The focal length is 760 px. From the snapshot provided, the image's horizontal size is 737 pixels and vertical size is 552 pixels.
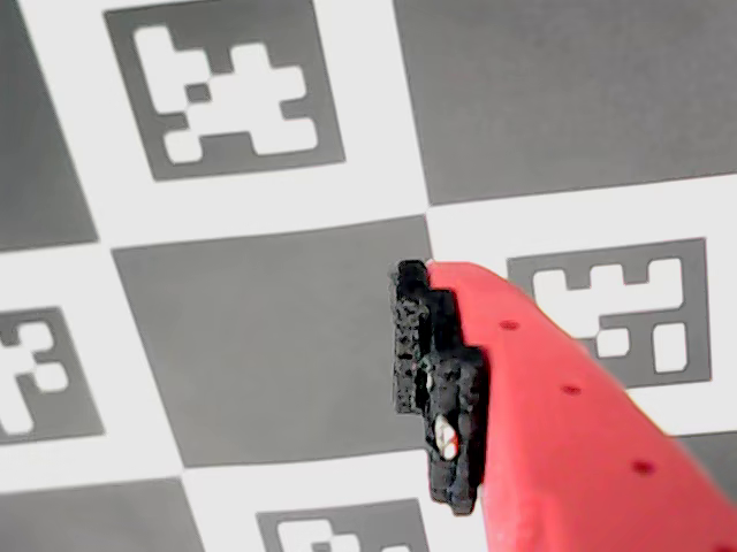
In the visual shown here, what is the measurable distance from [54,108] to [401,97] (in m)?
0.059

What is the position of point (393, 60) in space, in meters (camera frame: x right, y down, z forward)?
(0.000, -0.034, 0.120)

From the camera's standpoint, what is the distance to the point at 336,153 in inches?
5.00

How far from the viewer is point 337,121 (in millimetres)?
125

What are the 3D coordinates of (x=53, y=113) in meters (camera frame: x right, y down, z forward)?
(-0.059, -0.027, 0.126)

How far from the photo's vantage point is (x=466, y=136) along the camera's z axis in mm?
125

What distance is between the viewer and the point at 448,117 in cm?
12.3

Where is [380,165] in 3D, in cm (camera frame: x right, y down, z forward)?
(-0.2, -1.8, 12.8)

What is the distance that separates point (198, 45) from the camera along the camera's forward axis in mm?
120

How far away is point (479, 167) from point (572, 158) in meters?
0.016

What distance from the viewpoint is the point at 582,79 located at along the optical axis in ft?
0.392

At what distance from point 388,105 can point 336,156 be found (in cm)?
1.3

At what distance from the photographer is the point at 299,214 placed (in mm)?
132

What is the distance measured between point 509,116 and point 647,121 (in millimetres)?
23

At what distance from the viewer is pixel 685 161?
124mm

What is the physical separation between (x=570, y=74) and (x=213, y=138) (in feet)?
0.196

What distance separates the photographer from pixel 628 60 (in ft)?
0.386
